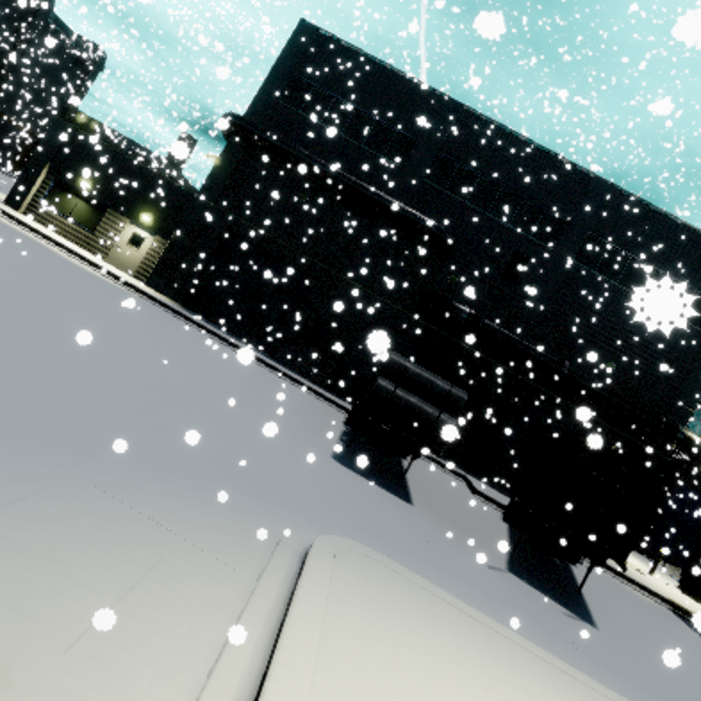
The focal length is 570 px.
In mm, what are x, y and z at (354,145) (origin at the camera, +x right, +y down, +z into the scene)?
(196, -9946, 26708)

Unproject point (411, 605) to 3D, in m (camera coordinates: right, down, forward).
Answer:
(0.80, 3.26, 7.66)

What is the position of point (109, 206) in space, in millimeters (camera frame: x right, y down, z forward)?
(-11565, -7068, 27257)

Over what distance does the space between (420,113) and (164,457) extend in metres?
23.0

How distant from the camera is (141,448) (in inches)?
336

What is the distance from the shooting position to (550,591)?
13981 millimetres

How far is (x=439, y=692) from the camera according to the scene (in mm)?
5933

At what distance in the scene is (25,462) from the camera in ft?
20.8

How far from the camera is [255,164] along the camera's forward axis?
2693cm

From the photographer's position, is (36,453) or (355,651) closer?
(355,651)

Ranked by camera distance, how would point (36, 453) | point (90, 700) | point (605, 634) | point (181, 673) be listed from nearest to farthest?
point (90, 700), point (181, 673), point (36, 453), point (605, 634)

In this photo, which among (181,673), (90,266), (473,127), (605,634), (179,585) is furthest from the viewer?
(473,127)

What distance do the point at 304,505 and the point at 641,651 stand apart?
8896mm

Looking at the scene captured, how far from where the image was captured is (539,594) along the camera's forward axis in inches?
515

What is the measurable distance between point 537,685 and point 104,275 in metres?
22.4

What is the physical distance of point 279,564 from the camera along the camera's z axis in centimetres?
717

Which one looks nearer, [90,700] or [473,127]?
[90,700]

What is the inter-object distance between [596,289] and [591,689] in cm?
2102

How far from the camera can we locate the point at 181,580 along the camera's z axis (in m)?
5.84

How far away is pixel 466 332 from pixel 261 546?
19.0m

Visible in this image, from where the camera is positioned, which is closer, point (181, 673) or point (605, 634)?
point (181, 673)

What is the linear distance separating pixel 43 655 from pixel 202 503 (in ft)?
12.4

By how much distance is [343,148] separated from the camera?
87.7 ft
